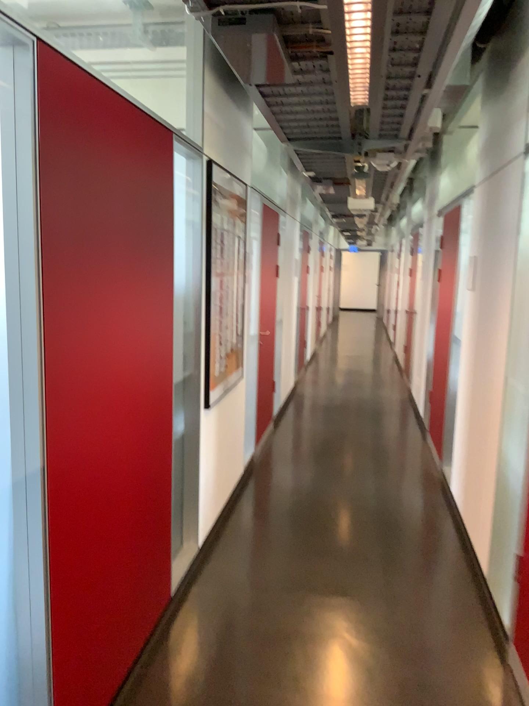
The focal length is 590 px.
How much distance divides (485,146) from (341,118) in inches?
35.5

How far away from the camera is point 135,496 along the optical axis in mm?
2293

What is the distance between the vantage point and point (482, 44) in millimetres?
2863

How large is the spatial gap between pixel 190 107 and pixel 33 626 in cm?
224

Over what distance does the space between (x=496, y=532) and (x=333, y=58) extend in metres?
2.10

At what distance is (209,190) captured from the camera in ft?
10.2

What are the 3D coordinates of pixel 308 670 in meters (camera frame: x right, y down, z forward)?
(0.18, 1.31, 2.36)

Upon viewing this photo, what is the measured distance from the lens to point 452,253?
432cm

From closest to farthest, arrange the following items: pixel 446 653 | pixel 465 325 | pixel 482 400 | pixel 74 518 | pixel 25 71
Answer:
pixel 25 71
pixel 74 518
pixel 446 653
pixel 482 400
pixel 465 325

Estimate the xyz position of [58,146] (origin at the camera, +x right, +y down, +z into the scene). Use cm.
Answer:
(-54, -53, 155)

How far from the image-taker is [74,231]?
1.65 m

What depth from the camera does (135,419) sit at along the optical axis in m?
2.24

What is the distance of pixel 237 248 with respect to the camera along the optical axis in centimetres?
382

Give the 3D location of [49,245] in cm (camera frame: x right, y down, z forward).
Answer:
(-56, -26, 154)

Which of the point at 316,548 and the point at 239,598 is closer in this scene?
the point at 239,598

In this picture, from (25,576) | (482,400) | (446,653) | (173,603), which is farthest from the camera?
(482,400)

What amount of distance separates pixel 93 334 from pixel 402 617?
1976 millimetres

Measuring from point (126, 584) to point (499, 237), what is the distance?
233 centimetres

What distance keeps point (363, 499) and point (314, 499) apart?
346 mm

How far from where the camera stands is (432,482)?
4367 millimetres

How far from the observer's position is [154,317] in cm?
238

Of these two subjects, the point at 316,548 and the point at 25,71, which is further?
the point at 316,548
